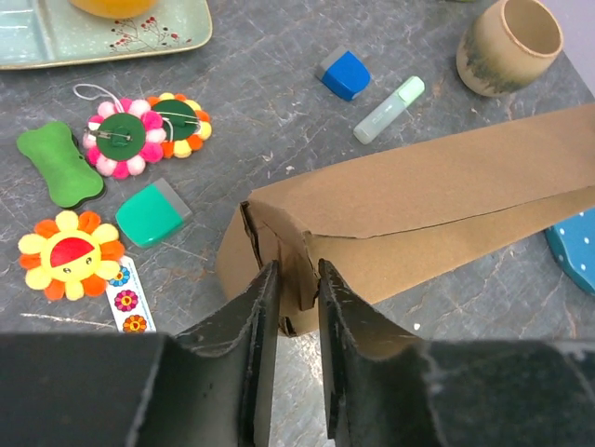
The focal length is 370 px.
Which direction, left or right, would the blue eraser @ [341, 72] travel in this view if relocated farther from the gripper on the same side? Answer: right
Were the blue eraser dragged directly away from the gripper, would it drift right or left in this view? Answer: right
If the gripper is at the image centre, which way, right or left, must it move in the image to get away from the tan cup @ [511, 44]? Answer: left
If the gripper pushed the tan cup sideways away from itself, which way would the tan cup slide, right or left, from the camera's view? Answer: right
